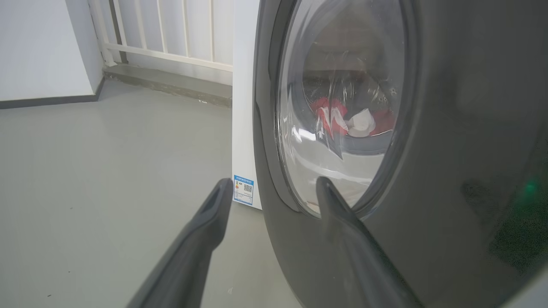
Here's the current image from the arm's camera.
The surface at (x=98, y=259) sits 50.0 cm from the camera.
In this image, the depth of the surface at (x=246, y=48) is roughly 41.3 cm.
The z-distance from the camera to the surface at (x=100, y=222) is 58.4 cm.
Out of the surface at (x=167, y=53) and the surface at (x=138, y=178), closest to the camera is the surface at (x=138, y=178).
